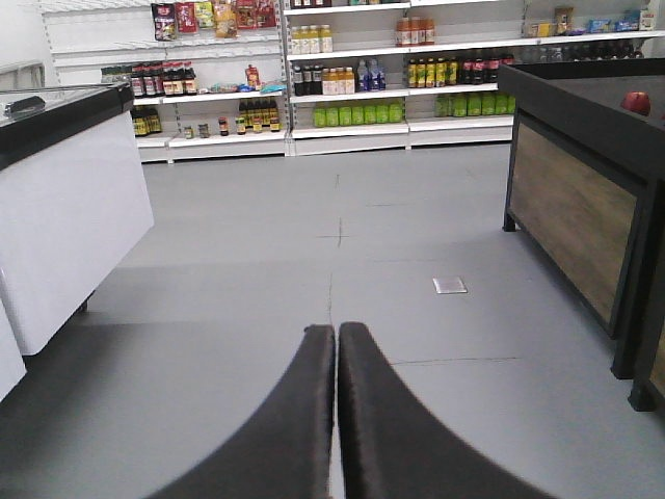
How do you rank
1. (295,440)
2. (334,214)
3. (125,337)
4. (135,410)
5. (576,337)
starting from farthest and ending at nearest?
(334,214) > (125,337) > (576,337) > (135,410) > (295,440)

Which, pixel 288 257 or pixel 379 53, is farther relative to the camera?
pixel 379 53

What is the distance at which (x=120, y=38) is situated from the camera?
13.236ft

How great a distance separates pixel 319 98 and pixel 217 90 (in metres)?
0.784

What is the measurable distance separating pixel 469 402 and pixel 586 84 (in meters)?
1.373

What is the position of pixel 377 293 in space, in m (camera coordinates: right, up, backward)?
(0.184, -0.237, -2.008)

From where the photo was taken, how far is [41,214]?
49.30 inches

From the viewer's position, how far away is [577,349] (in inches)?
63.77

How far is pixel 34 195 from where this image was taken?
4.034 feet

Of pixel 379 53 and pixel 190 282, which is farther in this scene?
pixel 379 53

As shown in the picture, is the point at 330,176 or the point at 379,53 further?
the point at 379,53

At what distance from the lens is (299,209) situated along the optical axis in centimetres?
291.5

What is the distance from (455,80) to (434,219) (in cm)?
173.8

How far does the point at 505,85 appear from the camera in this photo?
2.122 m

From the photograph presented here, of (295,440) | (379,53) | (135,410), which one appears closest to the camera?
(295,440)

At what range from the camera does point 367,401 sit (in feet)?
0.275

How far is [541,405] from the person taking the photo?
1411 mm

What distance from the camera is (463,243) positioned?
7.752 feet

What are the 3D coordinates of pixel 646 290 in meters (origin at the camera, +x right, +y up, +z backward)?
(0.831, -0.151, -1.362)

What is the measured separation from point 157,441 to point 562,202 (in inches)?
58.74

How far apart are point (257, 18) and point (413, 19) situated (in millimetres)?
1178

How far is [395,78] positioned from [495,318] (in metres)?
2.790

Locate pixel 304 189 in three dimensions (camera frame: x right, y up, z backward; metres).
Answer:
(-0.162, 0.274, -3.231)
